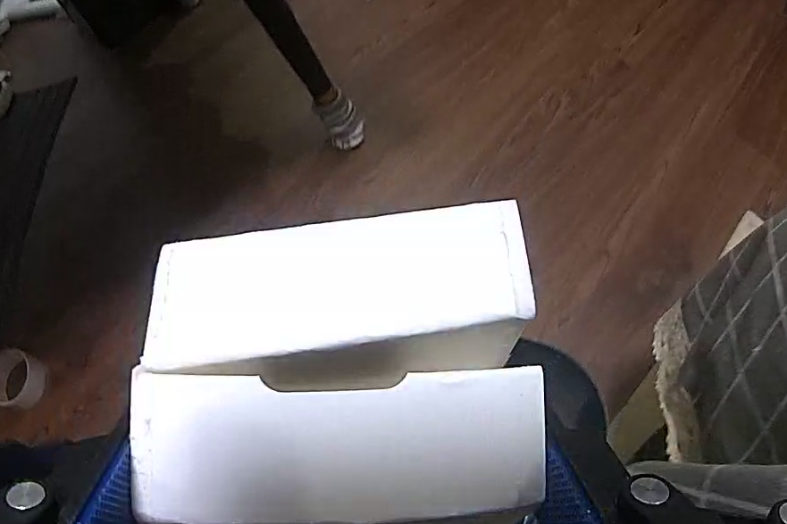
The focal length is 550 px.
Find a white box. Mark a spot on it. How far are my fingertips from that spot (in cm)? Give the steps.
Where the fingertips would meet: at (340, 387), depth ~ 12.9 cm
White box: at (360, 302), depth ~ 9.7 cm
Forward = object depth - fingertip depth = 9.7 - 12.9 = -3.2 cm
Right of the fingertips ~ 0.3 cm
Down from the fingertips ~ -2.5 cm
Total distance = sqrt(forward**2 + right**2 + down**2) = sqrt((-3.2)**2 + 0.3**2 + (-2.5)**2) = 4.1 cm
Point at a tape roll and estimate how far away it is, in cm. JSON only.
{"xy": [12, 361], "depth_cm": 66.9}
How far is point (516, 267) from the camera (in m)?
0.096
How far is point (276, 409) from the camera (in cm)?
9.3
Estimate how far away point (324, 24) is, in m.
0.901
